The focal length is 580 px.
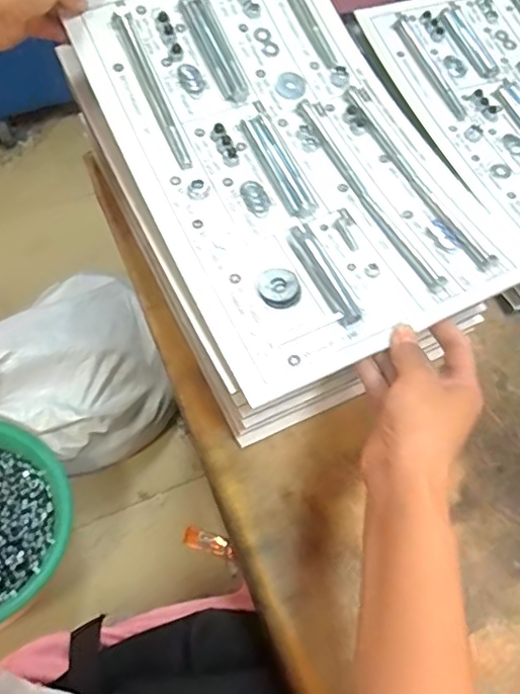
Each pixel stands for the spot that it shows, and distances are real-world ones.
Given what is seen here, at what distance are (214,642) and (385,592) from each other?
0.27 meters

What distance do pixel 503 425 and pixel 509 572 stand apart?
0.406ft

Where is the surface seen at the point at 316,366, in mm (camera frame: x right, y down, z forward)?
(39, 13, 400)

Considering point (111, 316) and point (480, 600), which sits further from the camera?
point (111, 316)

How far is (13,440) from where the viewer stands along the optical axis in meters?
1.09

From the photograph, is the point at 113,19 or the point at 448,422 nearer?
the point at 448,422

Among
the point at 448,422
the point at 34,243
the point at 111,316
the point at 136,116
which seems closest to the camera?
the point at 448,422

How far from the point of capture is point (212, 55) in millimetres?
515

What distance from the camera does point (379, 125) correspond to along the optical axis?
504mm

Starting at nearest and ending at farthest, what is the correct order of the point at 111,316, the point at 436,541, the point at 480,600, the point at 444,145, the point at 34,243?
the point at 436,541 < the point at 480,600 < the point at 444,145 < the point at 111,316 < the point at 34,243

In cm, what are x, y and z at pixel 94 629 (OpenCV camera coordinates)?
(-13.8, 23.6, 49.3)

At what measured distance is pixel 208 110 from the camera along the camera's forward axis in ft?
1.64

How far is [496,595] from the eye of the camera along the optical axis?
0.45 m

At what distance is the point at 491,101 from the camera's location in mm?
626

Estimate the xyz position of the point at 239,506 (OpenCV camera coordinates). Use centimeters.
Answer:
(-1.7, 12.9, 47.4)

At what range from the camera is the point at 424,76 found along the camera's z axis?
2.107 feet

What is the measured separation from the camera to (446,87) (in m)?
0.64

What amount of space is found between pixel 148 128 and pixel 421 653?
1.404 feet

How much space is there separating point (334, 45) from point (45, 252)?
1.16 meters

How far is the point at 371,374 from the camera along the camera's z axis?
0.40 meters

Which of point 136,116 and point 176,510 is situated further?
point 176,510

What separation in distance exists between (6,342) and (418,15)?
82.1cm

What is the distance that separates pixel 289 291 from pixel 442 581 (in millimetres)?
215
